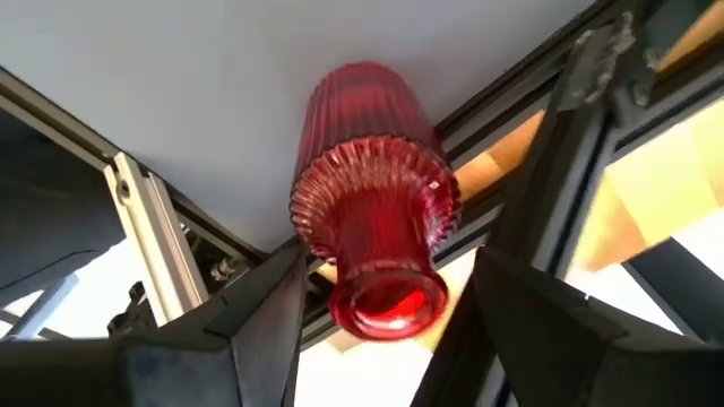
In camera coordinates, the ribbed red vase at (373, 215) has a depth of eleven centimetres.
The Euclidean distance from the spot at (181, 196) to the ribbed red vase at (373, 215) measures sixteen centimetres.
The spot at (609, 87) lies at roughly thirteen centimetres from the camera.
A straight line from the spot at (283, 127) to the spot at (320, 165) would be nine centimetres long.
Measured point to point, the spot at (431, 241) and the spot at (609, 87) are nine centimetres apart.
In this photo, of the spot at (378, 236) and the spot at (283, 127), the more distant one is the spot at (283, 127).
